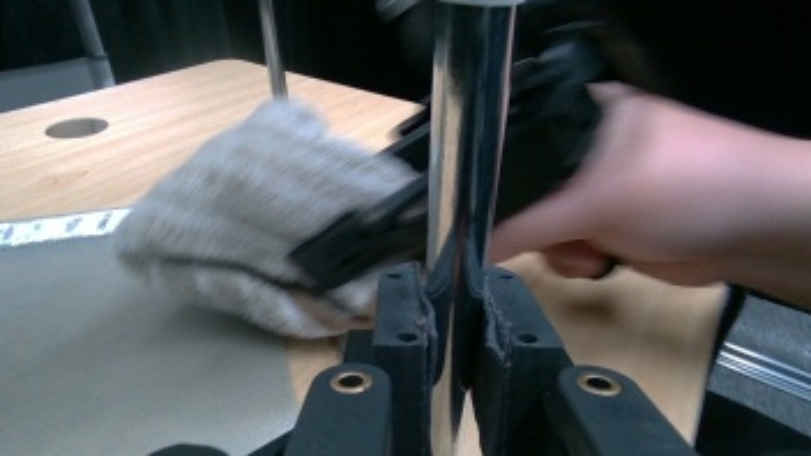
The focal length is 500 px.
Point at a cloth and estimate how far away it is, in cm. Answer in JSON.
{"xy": [275, 178], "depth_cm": 20.2}
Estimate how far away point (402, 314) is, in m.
0.087
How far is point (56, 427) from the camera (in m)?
0.200
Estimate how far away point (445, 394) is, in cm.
9.5
